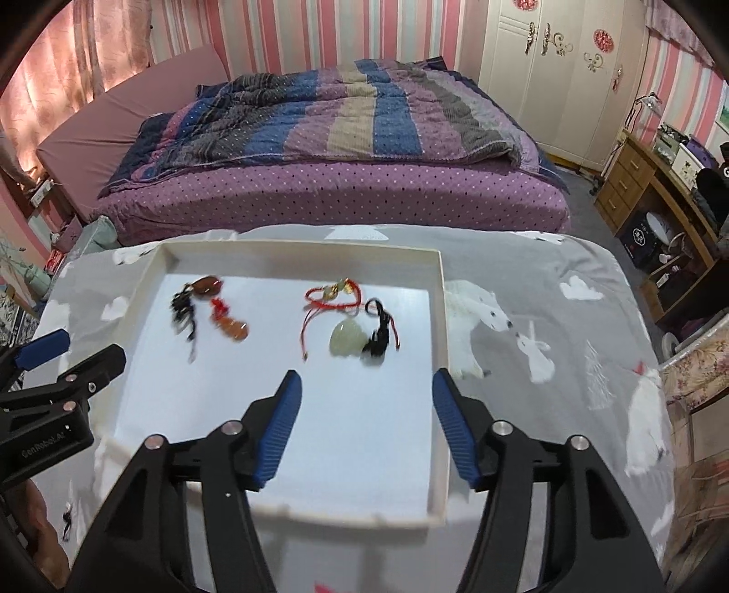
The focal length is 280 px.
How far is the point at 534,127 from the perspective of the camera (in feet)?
5.55

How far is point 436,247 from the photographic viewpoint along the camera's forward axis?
310 millimetres

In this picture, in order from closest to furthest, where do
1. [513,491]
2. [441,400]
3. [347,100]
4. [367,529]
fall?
1. [513,491]
2. [441,400]
3. [367,529]
4. [347,100]

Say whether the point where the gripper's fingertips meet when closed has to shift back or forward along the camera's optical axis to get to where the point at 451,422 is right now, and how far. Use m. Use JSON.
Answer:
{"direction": "back", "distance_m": 0.041}

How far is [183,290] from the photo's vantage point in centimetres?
26.4

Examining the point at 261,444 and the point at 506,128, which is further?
the point at 506,128

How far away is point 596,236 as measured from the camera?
141.2cm

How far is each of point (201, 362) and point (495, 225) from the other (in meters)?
0.98

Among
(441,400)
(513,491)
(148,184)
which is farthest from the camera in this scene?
(148,184)

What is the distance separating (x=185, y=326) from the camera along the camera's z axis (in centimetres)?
25.3

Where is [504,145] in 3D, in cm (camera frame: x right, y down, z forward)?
(47.8, -52.9, 77.6)

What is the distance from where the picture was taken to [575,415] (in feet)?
0.66

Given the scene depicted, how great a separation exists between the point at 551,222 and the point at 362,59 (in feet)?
7.04

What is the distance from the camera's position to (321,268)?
28.1cm

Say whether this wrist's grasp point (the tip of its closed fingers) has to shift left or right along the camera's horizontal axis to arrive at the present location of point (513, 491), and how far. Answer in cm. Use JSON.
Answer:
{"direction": "right", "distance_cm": 3.4}

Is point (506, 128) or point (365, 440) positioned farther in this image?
point (506, 128)

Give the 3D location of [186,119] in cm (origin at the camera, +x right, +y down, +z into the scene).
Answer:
(-95.0, -95.6, 103.2)

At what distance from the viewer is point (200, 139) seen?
984 mm

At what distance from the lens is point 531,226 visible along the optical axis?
0.90m

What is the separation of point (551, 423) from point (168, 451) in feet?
0.92

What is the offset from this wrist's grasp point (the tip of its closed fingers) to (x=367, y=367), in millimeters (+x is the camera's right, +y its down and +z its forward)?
(0, 22, 108)

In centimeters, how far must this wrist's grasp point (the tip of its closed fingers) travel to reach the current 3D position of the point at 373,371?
10.9

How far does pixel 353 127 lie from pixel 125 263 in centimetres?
90.7

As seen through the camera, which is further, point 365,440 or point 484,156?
point 484,156

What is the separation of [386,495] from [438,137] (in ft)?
3.37

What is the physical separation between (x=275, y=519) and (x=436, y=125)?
1.21 metres

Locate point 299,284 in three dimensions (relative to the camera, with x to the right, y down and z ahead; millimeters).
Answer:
(-67, -15, 281)
